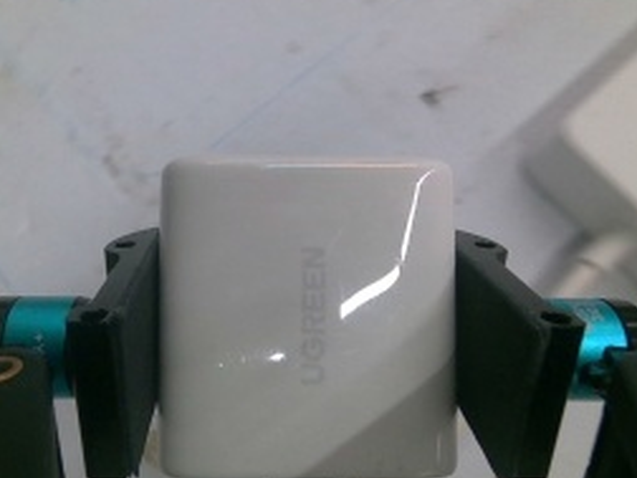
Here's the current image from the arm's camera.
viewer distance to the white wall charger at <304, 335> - 7.4 cm.
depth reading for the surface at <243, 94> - 21.7 cm.
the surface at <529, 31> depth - 23.8 cm.
